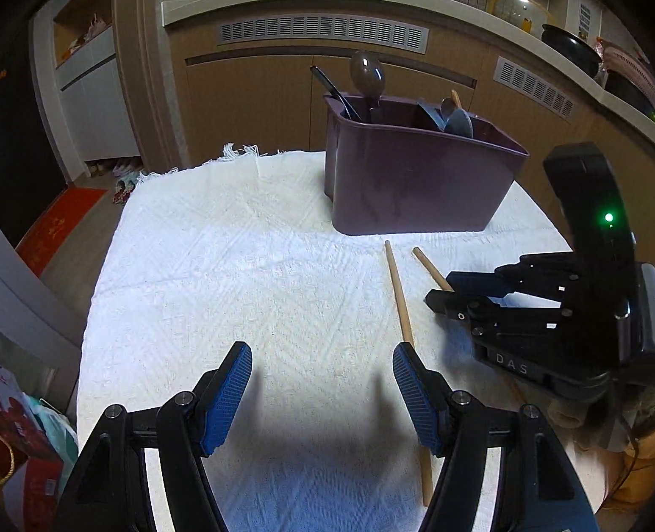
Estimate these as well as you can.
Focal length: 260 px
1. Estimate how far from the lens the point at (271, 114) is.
71.7 centimetres
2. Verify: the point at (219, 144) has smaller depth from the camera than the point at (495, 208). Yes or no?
No
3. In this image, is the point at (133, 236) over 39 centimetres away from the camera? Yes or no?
No
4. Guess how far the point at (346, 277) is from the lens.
20.2 centimetres
